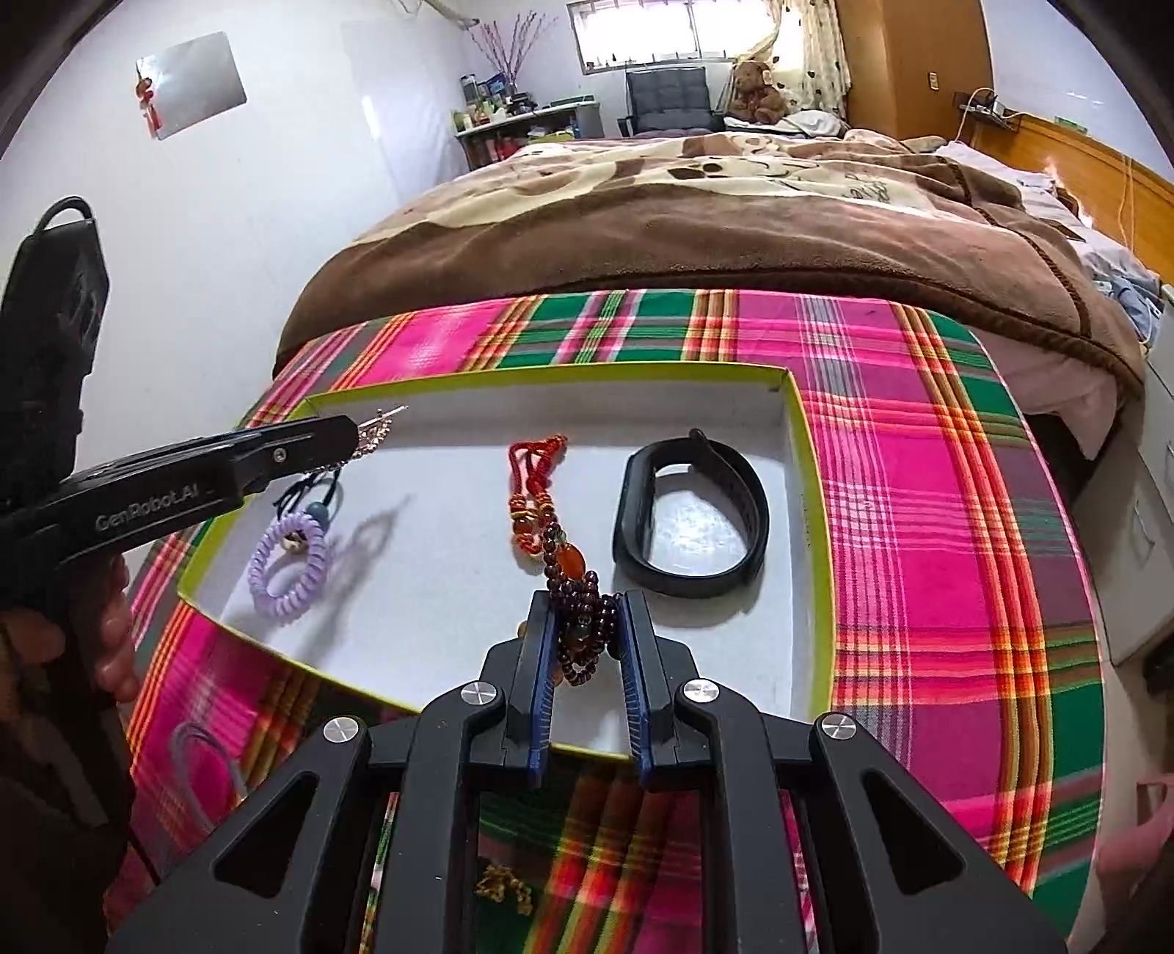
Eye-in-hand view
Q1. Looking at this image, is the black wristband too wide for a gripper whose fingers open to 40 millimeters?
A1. Yes.

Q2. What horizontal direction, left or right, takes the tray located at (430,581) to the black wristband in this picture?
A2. Right.

